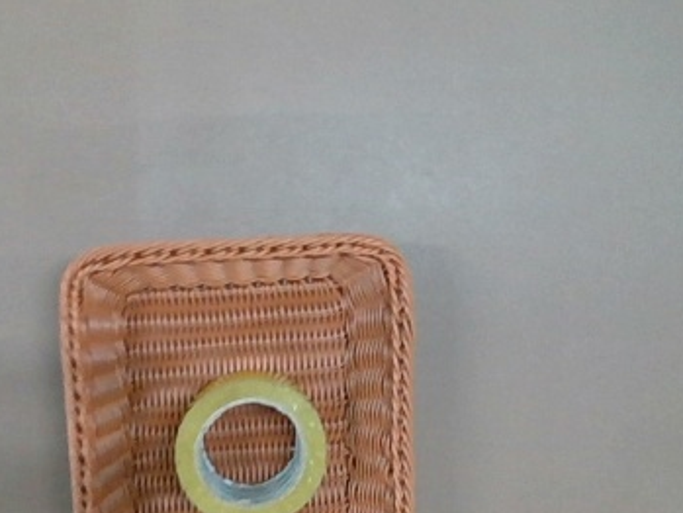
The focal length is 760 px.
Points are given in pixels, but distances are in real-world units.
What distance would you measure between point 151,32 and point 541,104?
0.301m

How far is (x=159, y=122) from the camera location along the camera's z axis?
0.574 m

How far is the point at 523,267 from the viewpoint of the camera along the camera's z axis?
24.23 inches

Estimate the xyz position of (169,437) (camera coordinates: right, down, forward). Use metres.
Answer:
(-0.135, 0.142, 0.575)

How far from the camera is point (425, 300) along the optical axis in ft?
1.984

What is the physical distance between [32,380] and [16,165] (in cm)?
16.5

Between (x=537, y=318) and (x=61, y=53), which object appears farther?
(x=537, y=318)

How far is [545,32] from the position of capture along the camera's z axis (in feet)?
2.021

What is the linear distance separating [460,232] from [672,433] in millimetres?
243

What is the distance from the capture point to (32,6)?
56.0cm

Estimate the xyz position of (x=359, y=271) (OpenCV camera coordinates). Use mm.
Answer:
(12, 12, 561)

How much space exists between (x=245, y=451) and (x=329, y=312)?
0.421 feet

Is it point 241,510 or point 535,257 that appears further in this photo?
point 535,257

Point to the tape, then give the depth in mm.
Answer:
(251, 451), 583 mm

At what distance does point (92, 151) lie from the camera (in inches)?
22.31

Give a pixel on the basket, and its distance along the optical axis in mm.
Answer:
(87,459), 510 mm

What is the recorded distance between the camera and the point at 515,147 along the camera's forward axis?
61.4cm

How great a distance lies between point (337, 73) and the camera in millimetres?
593
